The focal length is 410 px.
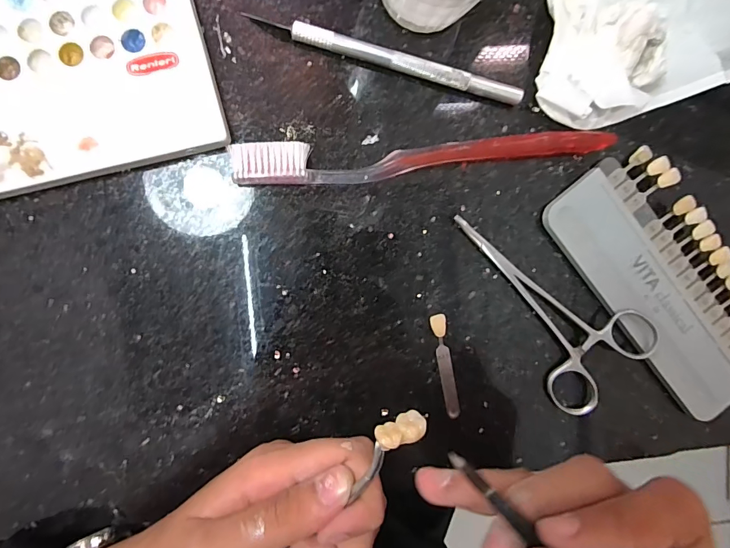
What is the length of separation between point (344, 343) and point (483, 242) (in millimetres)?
89

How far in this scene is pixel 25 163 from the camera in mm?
177

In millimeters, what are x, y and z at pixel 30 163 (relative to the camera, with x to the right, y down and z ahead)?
(-149, -49, 177)

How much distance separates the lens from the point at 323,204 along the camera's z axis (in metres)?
0.206

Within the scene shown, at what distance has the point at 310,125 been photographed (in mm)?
202

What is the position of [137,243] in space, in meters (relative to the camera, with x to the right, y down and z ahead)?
(-0.111, -0.015, 0.196)

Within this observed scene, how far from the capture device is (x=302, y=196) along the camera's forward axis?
8.02 inches

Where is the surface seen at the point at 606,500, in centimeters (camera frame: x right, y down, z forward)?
(7.7, 7.3, 13.4)

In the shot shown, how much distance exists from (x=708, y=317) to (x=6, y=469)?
36.9 centimetres

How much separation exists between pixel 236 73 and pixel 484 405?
211 mm

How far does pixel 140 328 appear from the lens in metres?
0.199

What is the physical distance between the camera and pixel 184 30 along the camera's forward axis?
183mm

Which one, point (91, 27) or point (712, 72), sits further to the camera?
point (712, 72)

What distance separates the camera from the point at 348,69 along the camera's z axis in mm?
202

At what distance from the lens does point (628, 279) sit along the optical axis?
0.720ft

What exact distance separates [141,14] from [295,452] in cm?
20.2

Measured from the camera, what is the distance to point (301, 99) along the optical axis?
0.658 ft

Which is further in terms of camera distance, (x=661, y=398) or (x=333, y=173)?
(x=661, y=398)

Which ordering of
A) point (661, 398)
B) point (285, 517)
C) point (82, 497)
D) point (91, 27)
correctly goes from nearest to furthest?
point (285, 517), point (91, 27), point (82, 497), point (661, 398)

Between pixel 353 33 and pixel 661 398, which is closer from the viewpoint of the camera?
pixel 353 33

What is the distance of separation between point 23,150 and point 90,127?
0.030 metres

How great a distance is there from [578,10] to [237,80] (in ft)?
0.553

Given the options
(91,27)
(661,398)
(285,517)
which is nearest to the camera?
(285,517)
